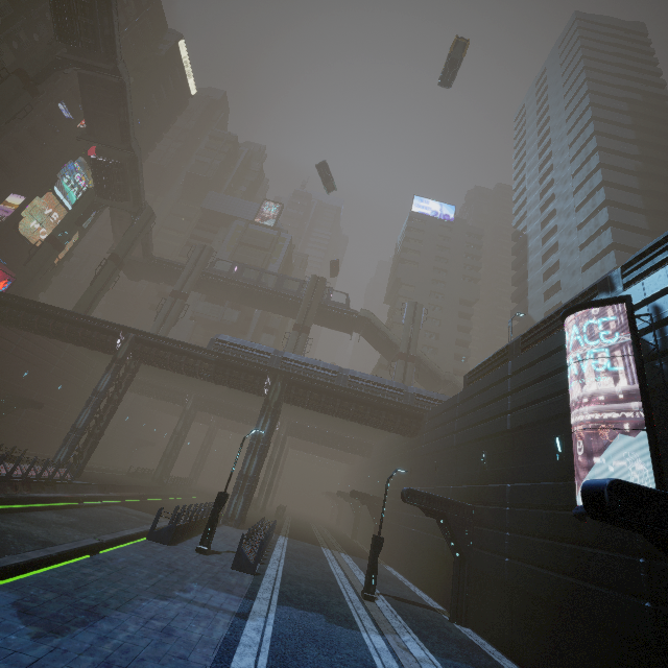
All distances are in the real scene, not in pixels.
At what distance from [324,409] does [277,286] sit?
78.0 feet

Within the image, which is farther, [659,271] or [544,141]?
[544,141]

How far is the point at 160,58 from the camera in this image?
55438 millimetres

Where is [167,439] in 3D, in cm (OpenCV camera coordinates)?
(-3701, 2355, 7425)

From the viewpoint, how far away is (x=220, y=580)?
1174cm

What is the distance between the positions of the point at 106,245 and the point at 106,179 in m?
43.9

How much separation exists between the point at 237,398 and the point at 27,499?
25.4 meters

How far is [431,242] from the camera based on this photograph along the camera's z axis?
7100cm

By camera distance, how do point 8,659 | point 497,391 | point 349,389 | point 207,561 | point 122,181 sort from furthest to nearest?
point 122,181
point 349,389
point 497,391
point 207,561
point 8,659

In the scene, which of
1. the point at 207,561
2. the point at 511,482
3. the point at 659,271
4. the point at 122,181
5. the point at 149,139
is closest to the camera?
the point at 659,271

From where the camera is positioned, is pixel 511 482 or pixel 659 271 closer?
pixel 659 271

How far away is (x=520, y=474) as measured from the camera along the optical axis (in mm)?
14320

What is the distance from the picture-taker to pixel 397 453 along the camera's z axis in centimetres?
3391

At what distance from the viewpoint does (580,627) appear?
9.77m

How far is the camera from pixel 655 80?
46.9 m

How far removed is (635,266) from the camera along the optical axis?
11.5 metres

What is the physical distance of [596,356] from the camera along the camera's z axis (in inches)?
469

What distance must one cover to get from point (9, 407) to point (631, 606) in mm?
46116

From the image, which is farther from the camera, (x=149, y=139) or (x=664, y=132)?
(x=149, y=139)

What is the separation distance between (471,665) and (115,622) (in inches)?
409

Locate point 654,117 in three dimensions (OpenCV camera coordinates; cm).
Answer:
(4120, -2780, 4288)

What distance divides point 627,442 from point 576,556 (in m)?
3.89

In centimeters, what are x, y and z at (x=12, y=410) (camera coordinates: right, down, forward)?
(-3154, 752, 3272)
